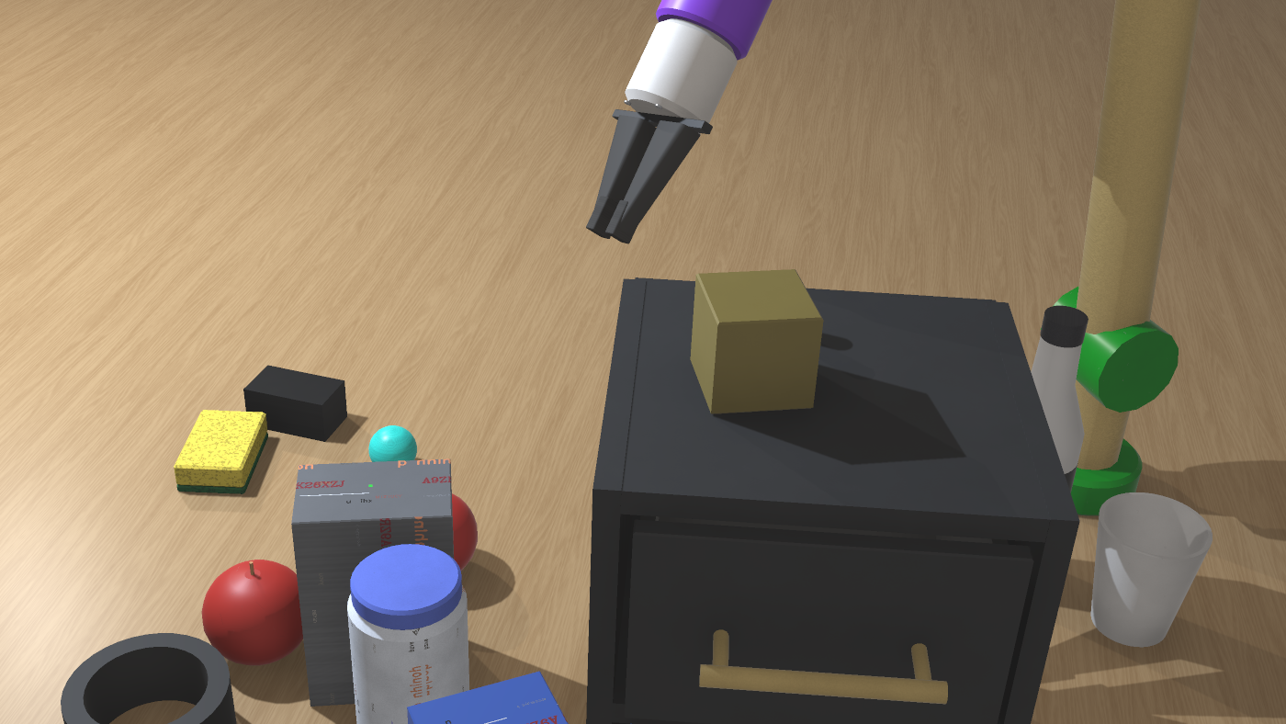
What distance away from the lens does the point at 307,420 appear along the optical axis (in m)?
1.252

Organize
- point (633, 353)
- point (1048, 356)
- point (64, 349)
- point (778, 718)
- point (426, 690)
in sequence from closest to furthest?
point (778, 718) < point (633, 353) < point (426, 690) < point (1048, 356) < point (64, 349)

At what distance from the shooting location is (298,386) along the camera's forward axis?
1.263m

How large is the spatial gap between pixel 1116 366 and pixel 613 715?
54.8 cm

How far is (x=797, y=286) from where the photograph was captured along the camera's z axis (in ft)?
2.578

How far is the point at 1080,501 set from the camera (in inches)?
47.26

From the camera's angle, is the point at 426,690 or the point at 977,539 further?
the point at 426,690

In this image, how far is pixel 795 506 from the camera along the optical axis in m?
0.714

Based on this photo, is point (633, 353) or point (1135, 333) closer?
point (633, 353)

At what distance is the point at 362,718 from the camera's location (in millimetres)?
914

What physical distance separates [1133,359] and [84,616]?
0.811 metres

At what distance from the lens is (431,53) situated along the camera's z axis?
2.107 m

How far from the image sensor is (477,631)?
1.061 m

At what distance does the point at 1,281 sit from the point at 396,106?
61.0 cm

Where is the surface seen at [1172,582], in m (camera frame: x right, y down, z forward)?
(0.374, 0.155, 1.033)

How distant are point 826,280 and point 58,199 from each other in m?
0.862

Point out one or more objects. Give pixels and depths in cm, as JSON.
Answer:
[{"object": "ball", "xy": [392, 445], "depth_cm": 119.9}]

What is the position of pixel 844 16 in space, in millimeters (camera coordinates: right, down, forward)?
(321, -549, 2331)
